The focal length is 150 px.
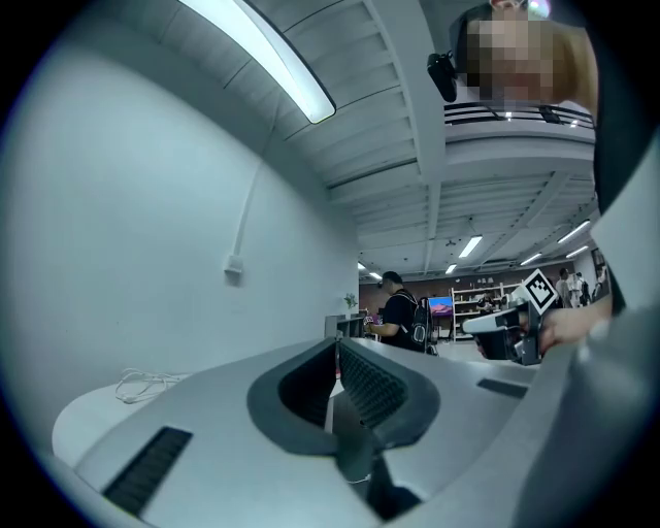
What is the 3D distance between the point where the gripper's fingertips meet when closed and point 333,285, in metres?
1.650

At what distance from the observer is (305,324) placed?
1274mm

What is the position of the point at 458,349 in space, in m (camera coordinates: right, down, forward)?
(3.216, 2.188, 3.009)

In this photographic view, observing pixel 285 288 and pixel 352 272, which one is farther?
pixel 352 272

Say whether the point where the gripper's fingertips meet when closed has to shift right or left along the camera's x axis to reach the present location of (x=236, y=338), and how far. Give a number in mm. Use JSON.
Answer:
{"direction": "left", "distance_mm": 544}

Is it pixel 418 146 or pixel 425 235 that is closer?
pixel 418 146

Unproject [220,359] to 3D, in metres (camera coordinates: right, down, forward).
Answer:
(-0.590, 0.512, 0.645)

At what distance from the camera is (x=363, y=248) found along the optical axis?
352.7cm

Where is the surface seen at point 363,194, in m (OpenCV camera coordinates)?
(0.374, -0.806, 1.718)

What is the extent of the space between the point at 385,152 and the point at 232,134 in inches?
54.25

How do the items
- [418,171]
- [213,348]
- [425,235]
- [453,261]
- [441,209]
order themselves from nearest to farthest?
[213,348], [418,171], [441,209], [425,235], [453,261]

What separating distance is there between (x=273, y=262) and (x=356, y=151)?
1.344 meters

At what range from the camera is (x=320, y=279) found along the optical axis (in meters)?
1.526

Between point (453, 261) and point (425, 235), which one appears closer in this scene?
point (425, 235)

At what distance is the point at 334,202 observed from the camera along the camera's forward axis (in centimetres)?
189.6

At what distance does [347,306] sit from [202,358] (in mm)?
1643

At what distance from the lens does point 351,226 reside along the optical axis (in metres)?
2.407

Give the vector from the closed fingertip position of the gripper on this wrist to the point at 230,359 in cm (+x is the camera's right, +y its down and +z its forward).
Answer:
(-56.6, 48.0, 58.3)

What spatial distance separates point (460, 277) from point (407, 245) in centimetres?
227.8

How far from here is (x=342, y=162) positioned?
152.6 cm

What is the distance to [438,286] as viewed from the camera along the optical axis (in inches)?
158.23

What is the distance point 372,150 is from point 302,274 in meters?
1.400

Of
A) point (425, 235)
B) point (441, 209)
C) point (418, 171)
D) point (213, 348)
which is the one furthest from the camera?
point (425, 235)

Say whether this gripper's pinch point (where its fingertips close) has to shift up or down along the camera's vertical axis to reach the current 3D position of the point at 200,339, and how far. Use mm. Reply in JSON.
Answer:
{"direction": "down", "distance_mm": 323}

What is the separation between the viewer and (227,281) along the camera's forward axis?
759 mm

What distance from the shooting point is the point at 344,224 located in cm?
219.6

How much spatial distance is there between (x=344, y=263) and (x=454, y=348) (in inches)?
154.26
